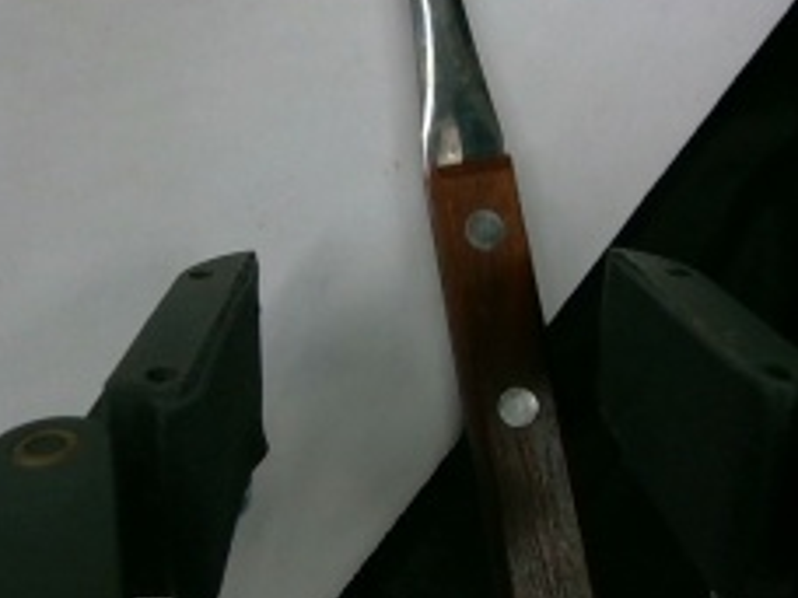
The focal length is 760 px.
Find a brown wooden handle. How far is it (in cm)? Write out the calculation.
Pixel: (491, 302)
Edges: (466, 430), (555, 414)
Span in pixels = √((555 − 466)² + (430 − 414)²) = 90 px
Real span ≈ 1.1 cm
Distance = focal length × real span / span in pixels = 760 × 1.1 / 90 = 9.3 cm
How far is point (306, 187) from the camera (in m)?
0.121
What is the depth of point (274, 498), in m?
0.123
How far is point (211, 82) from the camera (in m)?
0.120
